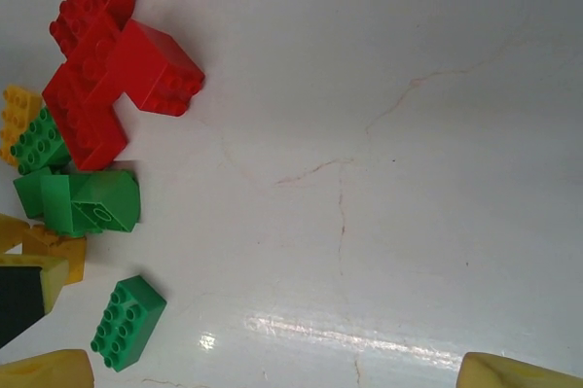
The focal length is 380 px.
> Scanning the photo from the right edge inward, does the green brick located at (136, 306) show up later than the yellow brick located at (41, 240)? Format: JSON
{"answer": "no"}
> If the image were flipped left-to-right, on which side of the green brick located at (136, 306) would the yellow brick located at (41, 240) be, right or left? Format: JSON
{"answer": "right"}
> Ranking the objects by how close they appear to the image's bottom edge, closest first, does the green brick located at (136, 306) rank above the yellow brick located at (41, 240)? Format: JSON
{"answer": "yes"}
